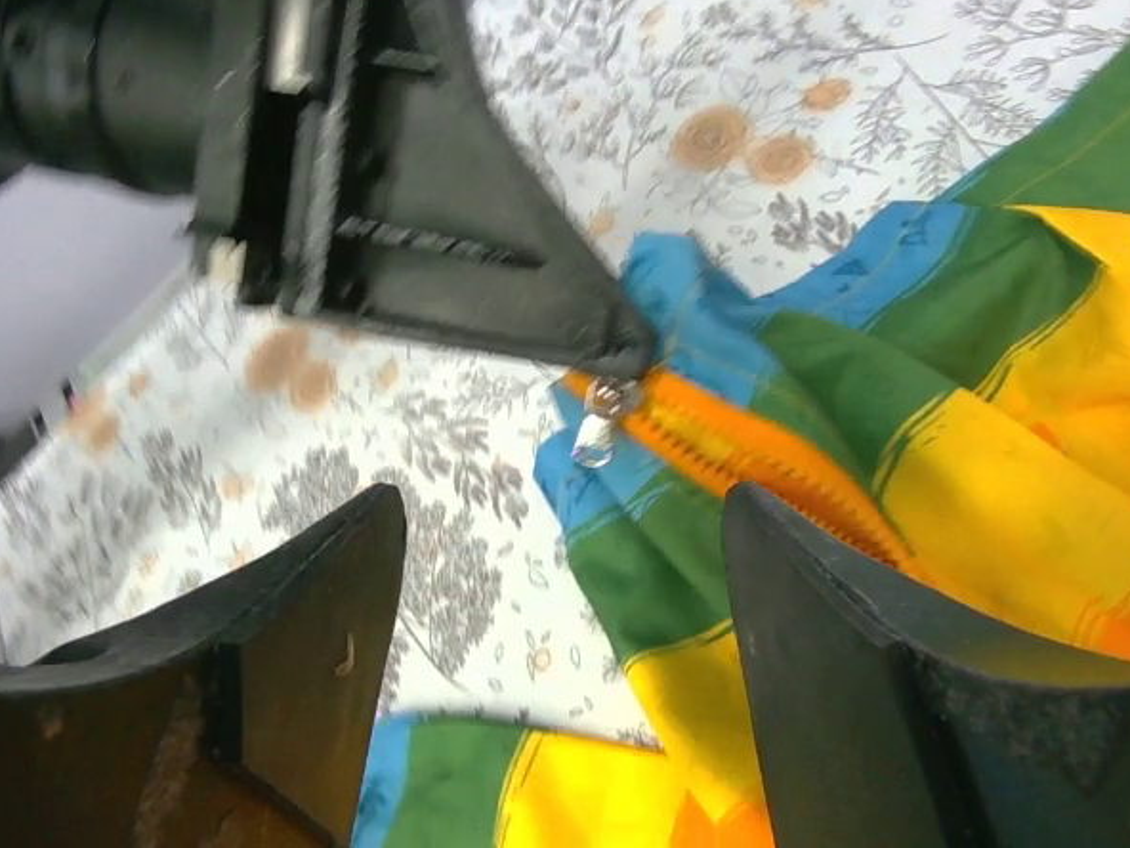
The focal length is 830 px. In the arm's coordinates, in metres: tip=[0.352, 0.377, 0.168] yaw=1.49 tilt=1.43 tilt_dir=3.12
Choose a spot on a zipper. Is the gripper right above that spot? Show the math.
Zipper: pixel (722, 445)
Going straight down, the gripper lands at: (768, 676)
Error right in the image ~ 0.018 m, ignoring height (the point only appears left of the landing spot because of the viewpoint)
Error up in the image ~ 0.033 m
Image right, in the arm's axes = (cos(yaw), sin(yaw)) = (cos(1.49), sin(1.49)) = (0.081, 0.997)
Image up, in the arm's axes = (-sin(yaw), cos(yaw)) = (-0.997, 0.081)
Move = error right * image right + error up * image up = 0.018 * (0.081, 0.997) + 0.033 * (-0.997, 0.081) = (-0.031, 0.021) m
Target = tip + move = (0.352, 0.377) + (-0.031, 0.021) = (0.321, 0.398) m
Length of the move = sqrt((-0.031)**2 + 0.021**2) = 0.037 m
Lined up (within 0.02 m)? 0.037 >= 0.02, so no
